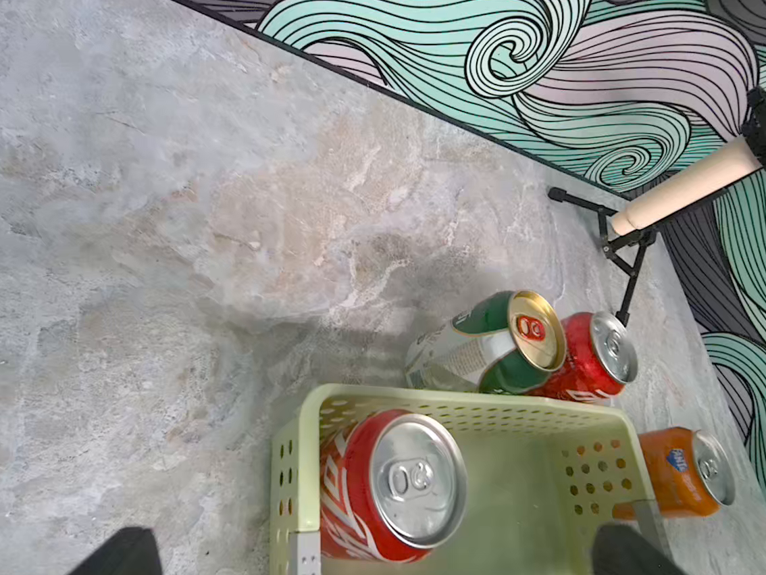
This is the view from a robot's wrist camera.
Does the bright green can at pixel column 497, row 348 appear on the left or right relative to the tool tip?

Right.

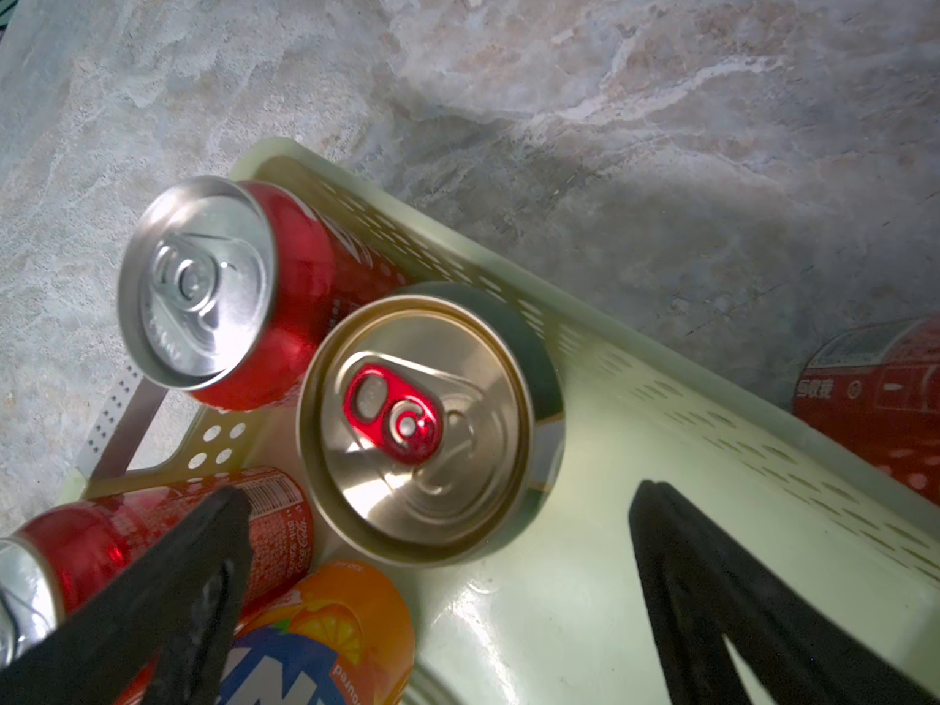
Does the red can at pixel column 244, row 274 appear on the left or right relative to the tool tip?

Left.

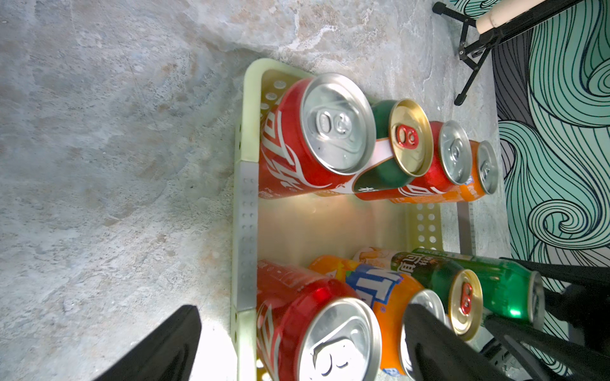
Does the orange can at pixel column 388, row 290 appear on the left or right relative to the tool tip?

Right.

